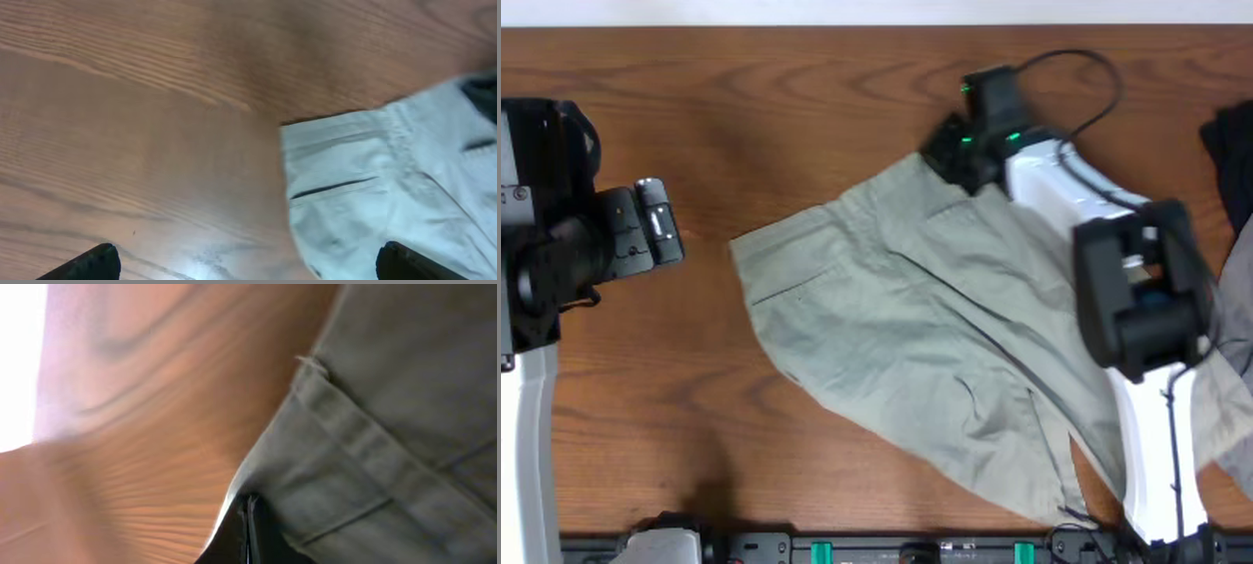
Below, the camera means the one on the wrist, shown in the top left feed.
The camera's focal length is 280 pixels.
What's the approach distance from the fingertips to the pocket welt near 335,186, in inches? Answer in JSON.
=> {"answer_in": 11.2}
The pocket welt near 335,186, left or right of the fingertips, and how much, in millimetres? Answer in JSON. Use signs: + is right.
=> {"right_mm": 126}
